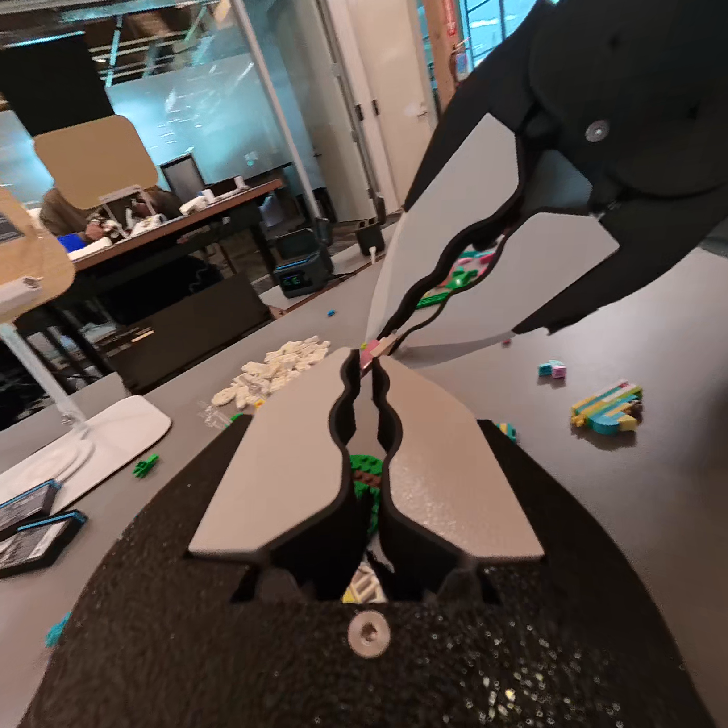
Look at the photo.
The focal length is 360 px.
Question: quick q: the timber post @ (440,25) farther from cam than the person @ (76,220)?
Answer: yes

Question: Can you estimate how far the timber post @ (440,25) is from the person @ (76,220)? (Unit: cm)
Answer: About 318.7 centimeters, straight-line.

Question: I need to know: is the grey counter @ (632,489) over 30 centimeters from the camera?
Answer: no

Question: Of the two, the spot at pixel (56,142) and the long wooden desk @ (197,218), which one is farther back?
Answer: The long wooden desk @ (197,218) lies farther out.

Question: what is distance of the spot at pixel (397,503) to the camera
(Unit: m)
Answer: Around 0.070 meters.

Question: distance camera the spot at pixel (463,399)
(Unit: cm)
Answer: The camera is 26.8 centimeters from the spot at pixel (463,399).

